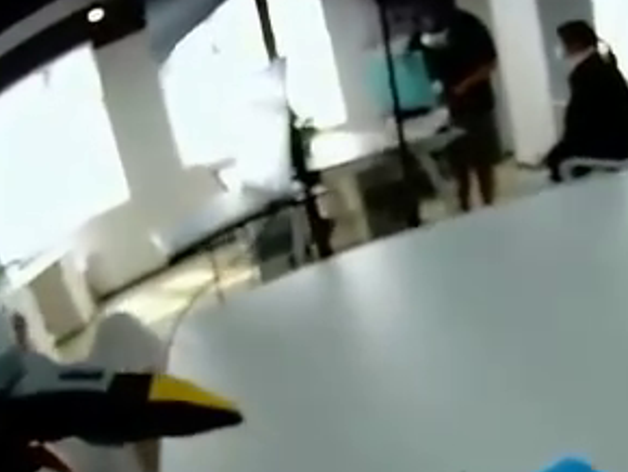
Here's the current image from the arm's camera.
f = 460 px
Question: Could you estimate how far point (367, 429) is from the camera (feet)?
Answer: The camera is 1.1 ft from point (367, 429).

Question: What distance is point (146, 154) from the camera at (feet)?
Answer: It's roughly 13.1 ft from the lens.

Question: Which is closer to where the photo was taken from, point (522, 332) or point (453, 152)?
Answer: The nearer one is point (522, 332).

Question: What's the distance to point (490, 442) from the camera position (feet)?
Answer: Estimated at 0.9 ft.

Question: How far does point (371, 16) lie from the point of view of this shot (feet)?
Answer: 6.1 ft, roughly.

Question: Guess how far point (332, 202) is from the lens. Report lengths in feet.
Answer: Its depth is about 10.0 ft.

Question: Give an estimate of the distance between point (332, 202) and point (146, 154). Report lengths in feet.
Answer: Looks like 6.5 ft.

